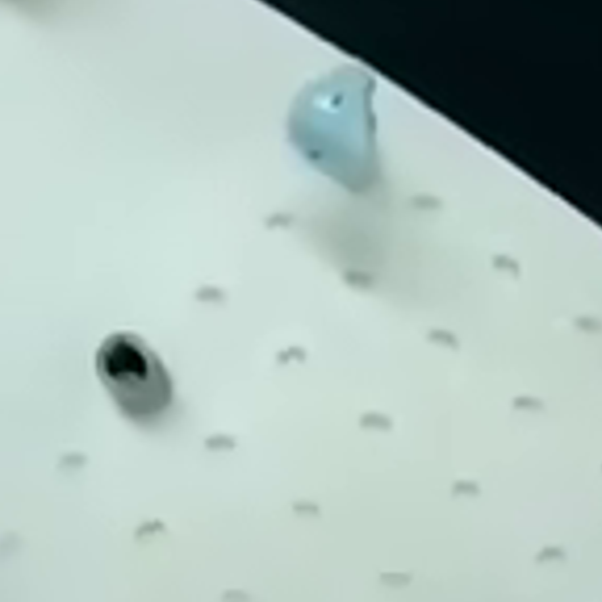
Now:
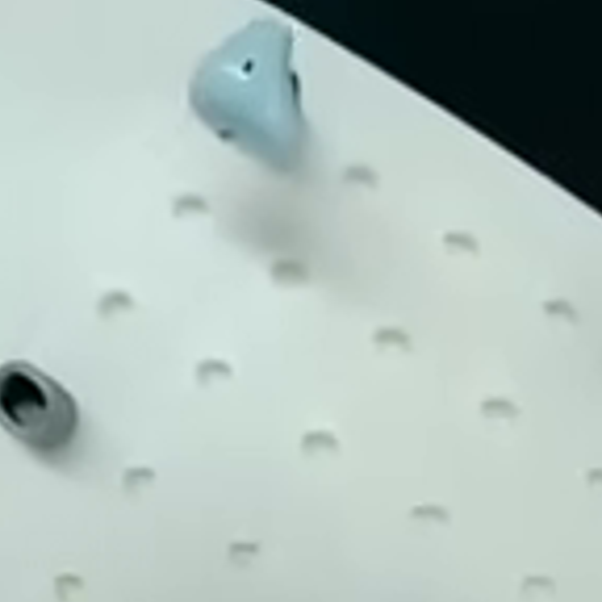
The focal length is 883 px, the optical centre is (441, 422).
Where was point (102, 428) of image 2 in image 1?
[190, 399]
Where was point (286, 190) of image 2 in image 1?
[362, 210]
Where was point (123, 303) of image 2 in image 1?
[215, 296]
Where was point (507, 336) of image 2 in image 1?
[541, 343]
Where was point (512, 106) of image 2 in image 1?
[554, 153]
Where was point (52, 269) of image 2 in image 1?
[156, 264]
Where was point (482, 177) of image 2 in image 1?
[525, 210]
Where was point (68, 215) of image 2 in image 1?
[173, 220]
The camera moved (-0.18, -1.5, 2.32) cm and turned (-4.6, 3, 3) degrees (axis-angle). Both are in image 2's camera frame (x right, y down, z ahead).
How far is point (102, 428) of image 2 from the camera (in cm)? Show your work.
Same point in image 1: (190, 399)
Lens distortion: too large to triangulate
Depth: about 12.9 cm
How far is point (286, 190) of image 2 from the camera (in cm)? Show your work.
Same point in image 1: (362, 210)
Lens distortion: too large to triangulate
Depth: about 13.9 cm
